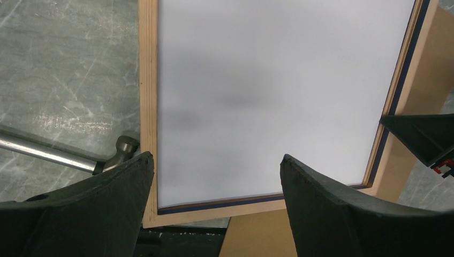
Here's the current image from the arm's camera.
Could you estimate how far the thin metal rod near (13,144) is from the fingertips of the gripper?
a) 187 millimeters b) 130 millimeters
a) 187 millimeters

